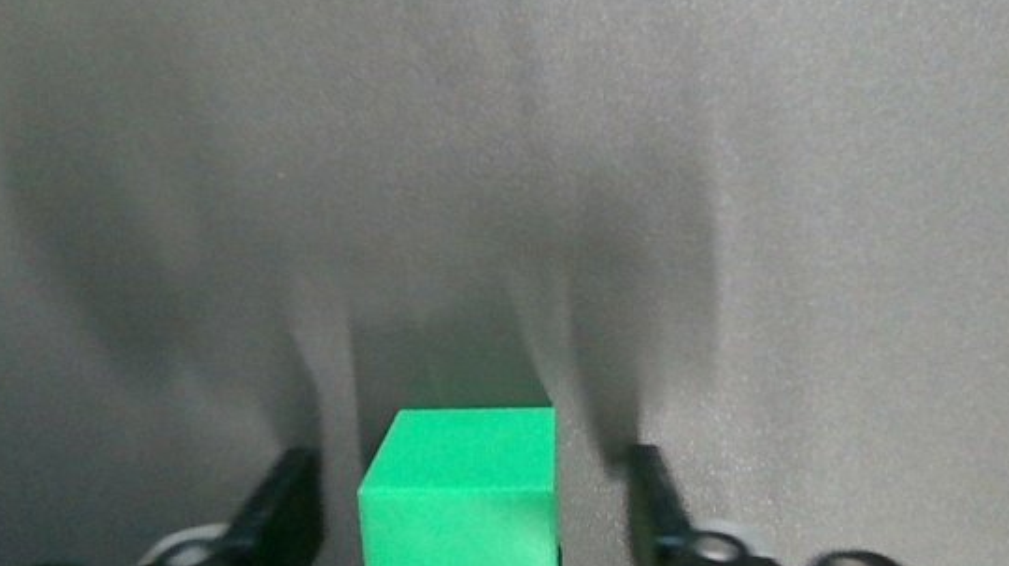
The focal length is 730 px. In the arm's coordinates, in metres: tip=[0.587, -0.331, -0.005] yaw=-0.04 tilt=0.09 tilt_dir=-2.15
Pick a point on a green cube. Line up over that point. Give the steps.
Green cube: at (464, 533)
Where the gripper would land: (474, 509)
Offset right in the picture ≈ 0.002 m
Offset up in the picture ≈ 0.017 m (measured parallel to the ground, though from here the point appears below the landing spot)
Picture right, in the arm's axes = (cos(yaw), sin(yaw)) = (cos(-0.04), sin(-0.04)) = (0.999, -0.040)
Picture up, in the arm's axes = (-sin(yaw), cos(yaw)) = (0.040, 0.999)
Move = offset right * picture right + offset up * picture up = 0.002 * (0.999, -0.040) + 0.017 * (0.040, 0.999) = (0.003, 0.017) m
Goal = tip + move = (0.587, -0.331) + (0.003, 0.017) = (0.590, -0.314) m
Length of the move = sqrt(0.003^2 + 0.017^2) = 0.017 m
Lined up before the move (within 0.02 m)? 0.017 < 0.02, so yes
